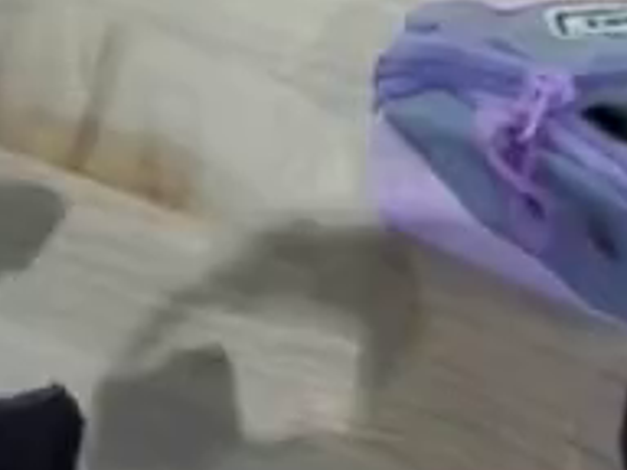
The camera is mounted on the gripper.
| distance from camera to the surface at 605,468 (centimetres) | 33.9 |
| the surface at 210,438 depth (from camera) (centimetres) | 34.4 |
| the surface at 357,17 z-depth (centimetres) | 35.2 |
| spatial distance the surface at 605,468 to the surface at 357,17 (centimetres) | 14.9 |
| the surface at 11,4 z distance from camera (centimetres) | 35.6 |
